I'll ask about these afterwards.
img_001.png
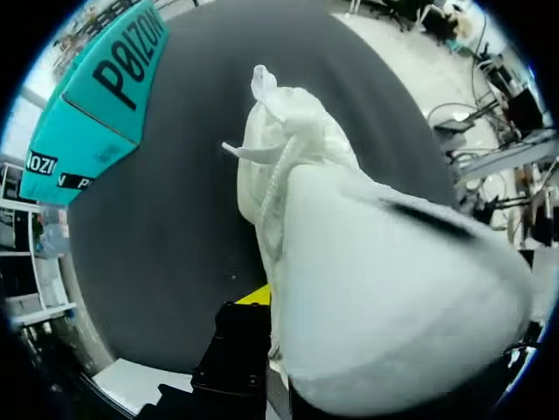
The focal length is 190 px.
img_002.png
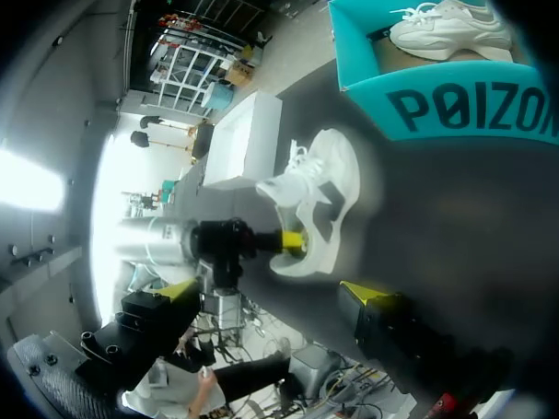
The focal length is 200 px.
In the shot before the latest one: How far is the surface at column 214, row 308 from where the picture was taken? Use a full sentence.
The surface at column 214, row 308 has a depth from the camera of 17.6 cm.

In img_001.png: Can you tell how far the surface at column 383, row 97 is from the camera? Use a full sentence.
Relative to the camera, the surface at column 383, row 97 sits at a depth of 19.3 cm.

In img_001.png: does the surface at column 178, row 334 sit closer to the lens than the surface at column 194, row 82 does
Yes

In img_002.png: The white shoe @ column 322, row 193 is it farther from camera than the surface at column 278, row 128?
No

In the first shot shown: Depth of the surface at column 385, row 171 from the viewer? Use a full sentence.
As far as I can tell, the surface at column 385, row 171 is 18.4 cm from the camera.

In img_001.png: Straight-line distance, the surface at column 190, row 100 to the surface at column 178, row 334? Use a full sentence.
The segment joining the surface at column 190, row 100 and the surface at column 178, row 334 has a length of 31.0 cm.

